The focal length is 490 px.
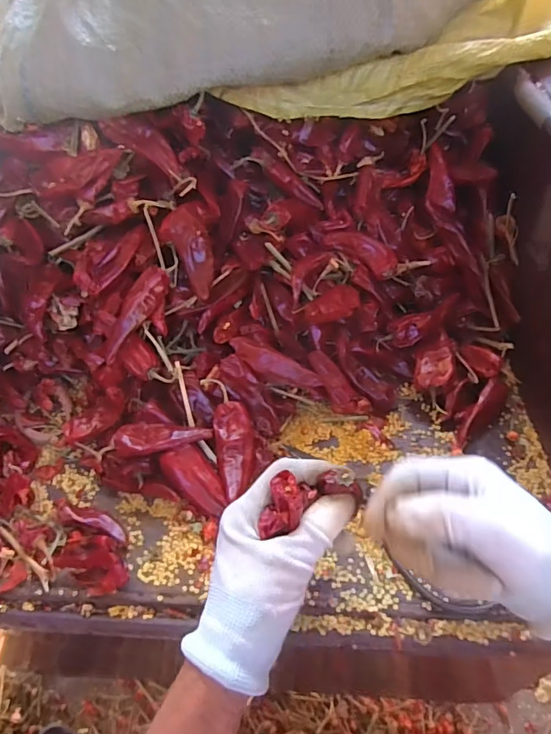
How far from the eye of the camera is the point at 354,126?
0.49 meters

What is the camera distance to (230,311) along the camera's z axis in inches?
18.72

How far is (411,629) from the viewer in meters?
0.34

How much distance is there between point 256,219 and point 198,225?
0.07 m

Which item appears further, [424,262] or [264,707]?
[264,707]

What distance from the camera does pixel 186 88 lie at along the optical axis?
414 mm

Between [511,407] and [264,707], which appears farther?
[264,707]

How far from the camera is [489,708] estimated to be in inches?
26.46

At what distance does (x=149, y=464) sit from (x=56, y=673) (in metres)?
0.51

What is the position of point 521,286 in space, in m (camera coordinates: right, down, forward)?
(0.239, -0.078, 0.475)

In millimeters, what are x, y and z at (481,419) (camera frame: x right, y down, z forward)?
(187, 47, 444)

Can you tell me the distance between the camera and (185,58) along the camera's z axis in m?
0.40

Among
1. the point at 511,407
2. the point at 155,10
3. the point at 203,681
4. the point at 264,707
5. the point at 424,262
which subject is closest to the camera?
the point at 203,681

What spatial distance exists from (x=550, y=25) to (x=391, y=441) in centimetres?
41.1

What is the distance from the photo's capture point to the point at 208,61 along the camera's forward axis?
1.333 ft

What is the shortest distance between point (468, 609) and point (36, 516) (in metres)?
0.35

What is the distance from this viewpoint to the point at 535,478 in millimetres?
409

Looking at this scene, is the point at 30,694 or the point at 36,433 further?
the point at 30,694

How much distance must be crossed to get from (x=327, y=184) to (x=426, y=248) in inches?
4.94

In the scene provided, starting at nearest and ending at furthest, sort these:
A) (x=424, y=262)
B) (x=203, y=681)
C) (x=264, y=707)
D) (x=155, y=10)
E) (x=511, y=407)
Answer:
(x=203, y=681) < (x=155, y=10) < (x=511, y=407) < (x=424, y=262) < (x=264, y=707)

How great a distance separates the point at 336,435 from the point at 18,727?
62.6 centimetres

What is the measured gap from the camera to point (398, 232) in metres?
0.50

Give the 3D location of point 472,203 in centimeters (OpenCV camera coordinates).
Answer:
(20.9, -17.3, 51.9)
